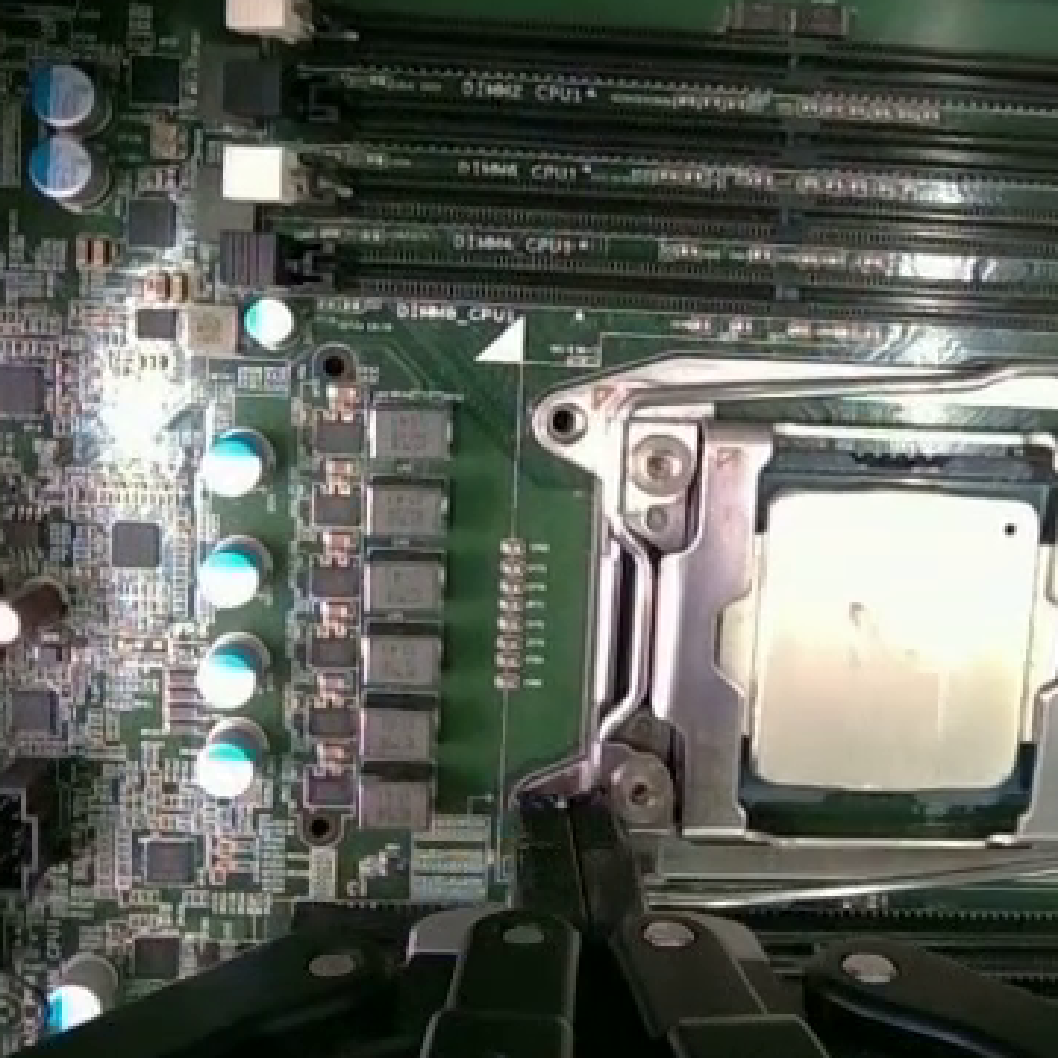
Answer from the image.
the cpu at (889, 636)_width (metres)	0.04
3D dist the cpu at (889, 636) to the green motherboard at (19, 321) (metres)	0.13
